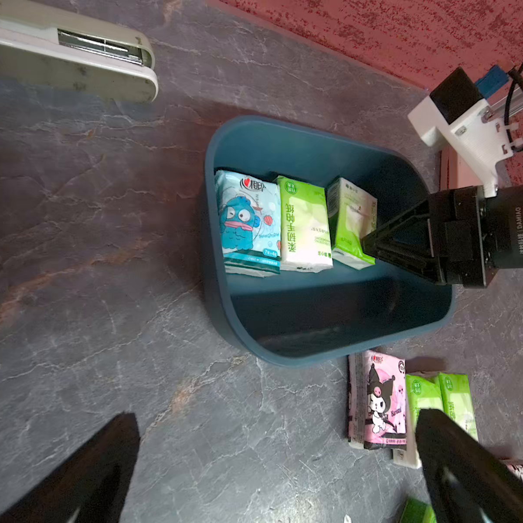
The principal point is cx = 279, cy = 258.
**Question:** In the camera frame (x right, y down, z forward), what are the coordinates of the pink cartoon packet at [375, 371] if the origin is placed at the point where the gripper's fingertips meet? Use m.
**Answer:** 0.085, 0.041, 0.162

